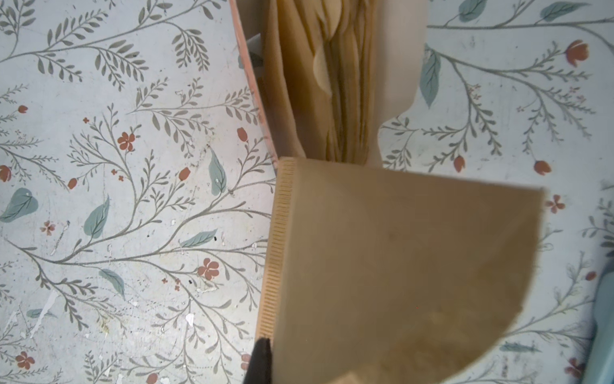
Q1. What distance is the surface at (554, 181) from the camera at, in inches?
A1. 8 inches

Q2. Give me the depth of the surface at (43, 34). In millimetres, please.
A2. 176 millimetres

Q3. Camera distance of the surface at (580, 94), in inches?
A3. 8 inches

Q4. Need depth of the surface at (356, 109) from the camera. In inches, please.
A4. 5 inches

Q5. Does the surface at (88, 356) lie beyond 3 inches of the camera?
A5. yes

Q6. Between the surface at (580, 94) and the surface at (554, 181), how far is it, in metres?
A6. 0.06 metres

